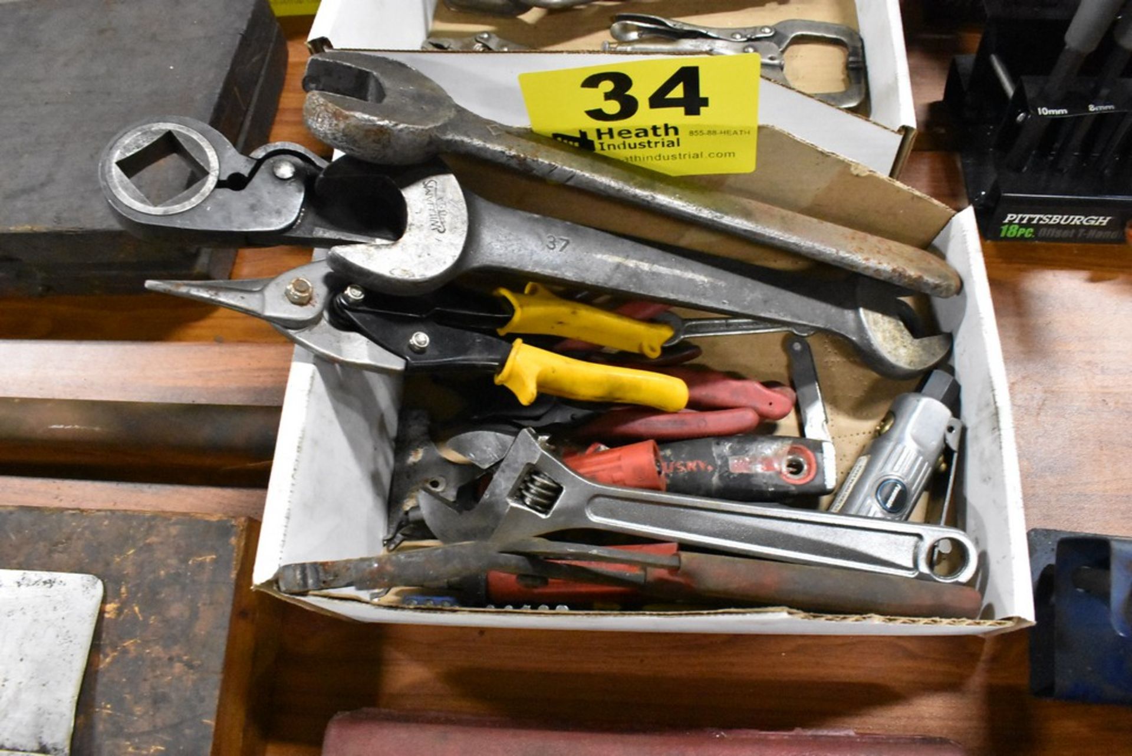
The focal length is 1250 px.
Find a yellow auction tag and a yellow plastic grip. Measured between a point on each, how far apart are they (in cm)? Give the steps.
Yellow auction tag: at (654, 110), depth ≈ 68.1 cm
Yellow plastic grip: at (588, 379), depth ≈ 68.7 cm
Gap across the image ≈ 15.1 cm
Depth gap = 68.7 - 68.1 = 0.6 cm
Straight-line distance = sqrt(gap across the image^2 + depth gap^2) = sqrt(15.1^2 + 0.6^2) = 15.1 cm
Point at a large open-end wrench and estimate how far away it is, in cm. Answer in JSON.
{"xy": [435, 127], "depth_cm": 65.9}
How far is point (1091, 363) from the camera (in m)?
0.77
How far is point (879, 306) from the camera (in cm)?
73.9
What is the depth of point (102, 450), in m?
0.77
